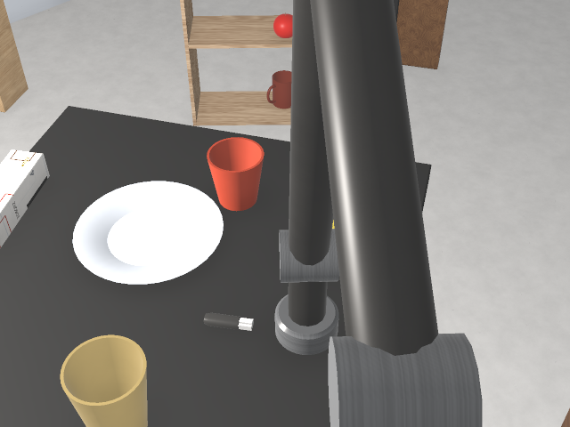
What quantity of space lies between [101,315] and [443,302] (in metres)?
1.27

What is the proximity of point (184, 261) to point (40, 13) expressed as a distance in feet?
8.51

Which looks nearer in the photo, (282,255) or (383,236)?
(383,236)

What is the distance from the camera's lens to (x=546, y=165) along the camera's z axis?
7.727 feet

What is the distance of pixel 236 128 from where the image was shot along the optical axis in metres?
2.51

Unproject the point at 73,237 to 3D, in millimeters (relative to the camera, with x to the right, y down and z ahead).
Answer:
(-264, 31, 908)

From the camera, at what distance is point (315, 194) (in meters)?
0.60

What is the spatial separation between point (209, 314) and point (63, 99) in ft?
6.65

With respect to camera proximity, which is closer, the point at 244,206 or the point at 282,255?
the point at 282,255

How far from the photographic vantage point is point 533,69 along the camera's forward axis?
2782 mm

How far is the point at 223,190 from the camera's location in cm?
94.3

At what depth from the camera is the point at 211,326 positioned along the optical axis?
0.82 m

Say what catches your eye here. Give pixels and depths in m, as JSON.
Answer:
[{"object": "plate", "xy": [148, 232], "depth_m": 0.932}, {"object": "plug", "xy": [228, 321], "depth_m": 0.815}]

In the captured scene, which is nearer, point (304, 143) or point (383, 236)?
point (383, 236)

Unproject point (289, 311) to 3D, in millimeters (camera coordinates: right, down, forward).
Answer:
(5, 106, 784)

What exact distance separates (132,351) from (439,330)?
1.30m

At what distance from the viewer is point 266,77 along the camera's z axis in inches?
108.09

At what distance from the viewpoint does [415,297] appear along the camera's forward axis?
311mm
